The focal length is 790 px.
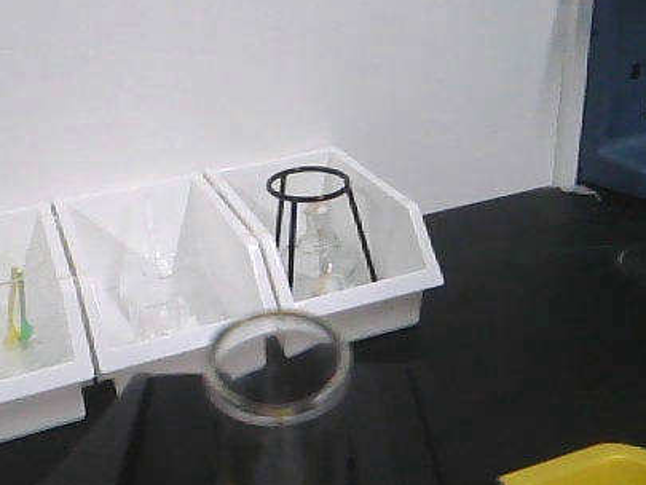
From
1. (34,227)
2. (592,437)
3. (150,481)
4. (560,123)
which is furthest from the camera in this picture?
(560,123)

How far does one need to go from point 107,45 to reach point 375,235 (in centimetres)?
32.2

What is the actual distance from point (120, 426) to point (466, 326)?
27.07 inches

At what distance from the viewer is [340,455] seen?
90 millimetres

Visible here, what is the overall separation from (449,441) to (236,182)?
75.7cm

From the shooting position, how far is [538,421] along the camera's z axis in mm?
641

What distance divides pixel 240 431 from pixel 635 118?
3.421 ft

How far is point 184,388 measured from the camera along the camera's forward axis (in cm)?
10.7

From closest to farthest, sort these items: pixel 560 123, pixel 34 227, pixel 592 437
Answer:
pixel 592 437 → pixel 34 227 → pixel 560 123

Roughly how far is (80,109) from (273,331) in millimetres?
716

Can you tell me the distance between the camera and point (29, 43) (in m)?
0.718

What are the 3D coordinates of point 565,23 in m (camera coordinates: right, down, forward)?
(0.289, -0.263, 0.963)

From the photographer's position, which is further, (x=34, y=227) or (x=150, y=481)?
(x=34, y=227)

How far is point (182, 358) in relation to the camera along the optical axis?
65.5 centimetres

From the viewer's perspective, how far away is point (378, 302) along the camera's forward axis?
711 mm

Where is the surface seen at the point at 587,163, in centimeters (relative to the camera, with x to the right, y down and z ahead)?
(33.6, -10.1, 103.0)

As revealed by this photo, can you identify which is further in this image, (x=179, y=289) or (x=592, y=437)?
(x=179, y=289)

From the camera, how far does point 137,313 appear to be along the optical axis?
2.588 feet

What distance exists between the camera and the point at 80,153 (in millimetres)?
782

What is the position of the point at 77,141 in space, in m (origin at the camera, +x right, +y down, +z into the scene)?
(-0.246, -0.102, 0.774)

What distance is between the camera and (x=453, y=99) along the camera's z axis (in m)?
0.942

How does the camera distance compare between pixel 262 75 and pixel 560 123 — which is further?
pixel 560 123

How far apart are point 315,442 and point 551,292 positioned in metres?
0.761
